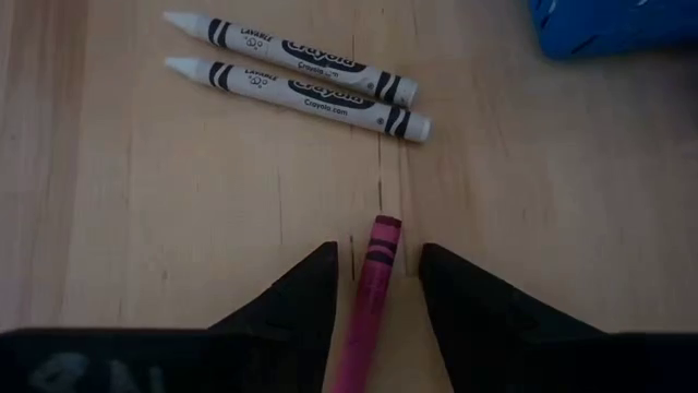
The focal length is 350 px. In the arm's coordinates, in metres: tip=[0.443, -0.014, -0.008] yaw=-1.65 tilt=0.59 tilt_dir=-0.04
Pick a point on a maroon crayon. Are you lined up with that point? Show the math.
Maroon crayon: at (371, 295)
Going straight down, the gripper lands at: (383, 261)
Error right in the picture: about -0.004 m
Error up in the picture: about -0.010 m
Picture right, in the arm's axes = (cos(yaw), sin(yaw)) = (cos(-1.65), sin(-1.65)) = (-0.079, -0.997)
Picture up, in the arm's axes = (-sin(yaw), cos(yaw)) = (0.997, -0.079)
Move = error right * picture right + error up * picture up = -0.004 * (-0.079, -0.997) + (-0.010) * (0.997, -0.079) = (-0.010, 0.005) m
New position = tip + move = (0.443, -0.014) + (-0.010, 0.005) = (0.433, -0.009) m
Length of the move = sqrt((-0.010)^2 + 0.005^2) = 0.011 m
Lined up (within 0.02 m)? 0.011 < 0.02, so yes
